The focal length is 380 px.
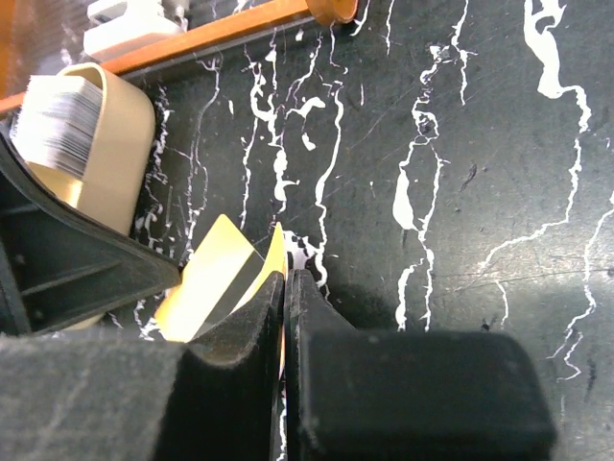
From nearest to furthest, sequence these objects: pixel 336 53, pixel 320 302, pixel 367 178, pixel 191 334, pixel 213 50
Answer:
pixel 320 302, pixel 367 178, pixel 336 53, pixel 191 334, pixel 213 50

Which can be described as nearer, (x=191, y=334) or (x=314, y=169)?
(x=314, y=169)

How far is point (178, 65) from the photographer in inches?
10.88

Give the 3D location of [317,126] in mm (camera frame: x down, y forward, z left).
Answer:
(-56, 198, -5)

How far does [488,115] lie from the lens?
0.152 meters

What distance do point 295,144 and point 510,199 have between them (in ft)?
0.361

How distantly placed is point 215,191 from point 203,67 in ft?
0.309

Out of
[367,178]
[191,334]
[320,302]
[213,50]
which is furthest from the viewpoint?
[213,50]

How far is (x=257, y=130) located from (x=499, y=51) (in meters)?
0.129

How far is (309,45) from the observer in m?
0.210

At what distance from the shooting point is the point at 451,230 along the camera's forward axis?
0.152 meters

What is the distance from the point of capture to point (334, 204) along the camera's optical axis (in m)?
0.185

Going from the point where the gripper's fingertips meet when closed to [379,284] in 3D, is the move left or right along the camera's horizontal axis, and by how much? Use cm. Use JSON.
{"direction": "right", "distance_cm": 3.9}

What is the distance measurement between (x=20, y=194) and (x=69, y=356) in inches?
7.23

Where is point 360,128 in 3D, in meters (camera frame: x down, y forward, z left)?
(-0.051, 0.183, -0.026)

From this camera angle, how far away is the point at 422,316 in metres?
0.153

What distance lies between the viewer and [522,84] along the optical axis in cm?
14.7

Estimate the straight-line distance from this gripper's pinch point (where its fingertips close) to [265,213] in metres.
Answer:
0.066

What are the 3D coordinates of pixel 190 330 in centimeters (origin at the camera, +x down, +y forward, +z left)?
(5.7, 22.4, 7.0)

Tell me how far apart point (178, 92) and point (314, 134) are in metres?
0.130

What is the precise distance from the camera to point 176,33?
25.8 centimetres

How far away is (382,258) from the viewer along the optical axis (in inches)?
6.55

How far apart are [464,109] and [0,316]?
226mm

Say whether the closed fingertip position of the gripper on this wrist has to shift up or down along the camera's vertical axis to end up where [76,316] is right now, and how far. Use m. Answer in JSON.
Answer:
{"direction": "down", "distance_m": 0.026}

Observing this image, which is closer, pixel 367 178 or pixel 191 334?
pixel 367 178

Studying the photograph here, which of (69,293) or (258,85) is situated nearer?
(69,293)

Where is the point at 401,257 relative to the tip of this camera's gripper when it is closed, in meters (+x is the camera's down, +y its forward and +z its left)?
(-0.007, 0.012, -0.048)
